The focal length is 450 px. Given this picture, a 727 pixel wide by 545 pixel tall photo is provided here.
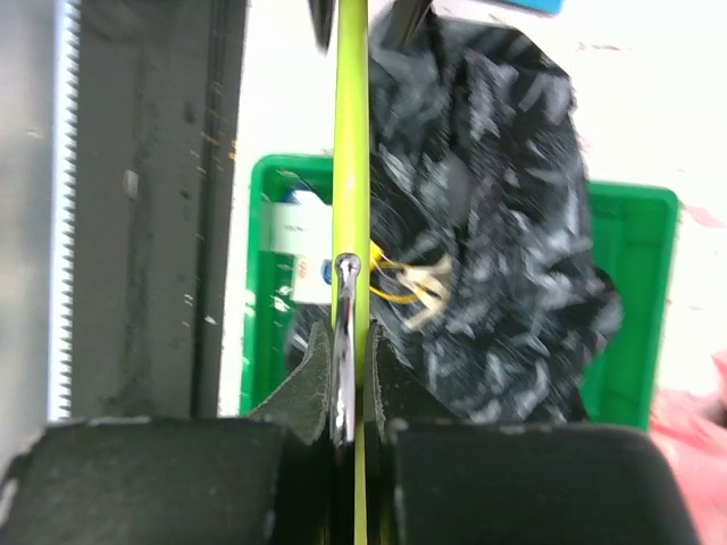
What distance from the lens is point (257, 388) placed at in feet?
1.25

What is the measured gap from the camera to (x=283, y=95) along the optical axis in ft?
1.33

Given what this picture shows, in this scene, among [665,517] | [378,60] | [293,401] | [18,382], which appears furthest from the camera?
[18,382]

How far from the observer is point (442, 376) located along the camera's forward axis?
1.296 feet

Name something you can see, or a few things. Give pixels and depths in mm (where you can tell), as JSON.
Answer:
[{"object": "shorts", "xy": [500, 227], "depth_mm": 362}, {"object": "hanger", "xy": [350, 136]}]

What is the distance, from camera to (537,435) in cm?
3.4

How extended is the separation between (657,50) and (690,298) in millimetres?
253

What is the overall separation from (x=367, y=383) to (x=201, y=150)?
1.209 ft

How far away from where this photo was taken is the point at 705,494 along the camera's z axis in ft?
1.24

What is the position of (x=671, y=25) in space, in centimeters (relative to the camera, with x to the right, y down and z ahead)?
(30.2, -24.2, 42.8)

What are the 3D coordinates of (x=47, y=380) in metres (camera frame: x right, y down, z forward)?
(-0.295, 0.101, 0.412)

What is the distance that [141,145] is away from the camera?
395 millimetres

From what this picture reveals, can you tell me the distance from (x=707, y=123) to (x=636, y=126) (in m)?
0.07

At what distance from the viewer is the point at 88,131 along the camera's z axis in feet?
1.28

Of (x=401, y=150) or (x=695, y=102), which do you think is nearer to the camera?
(x=401, y=150)

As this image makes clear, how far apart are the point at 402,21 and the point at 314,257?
19.8 cm

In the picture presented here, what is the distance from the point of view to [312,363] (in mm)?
106

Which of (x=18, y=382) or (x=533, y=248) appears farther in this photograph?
(x=18, y=382)
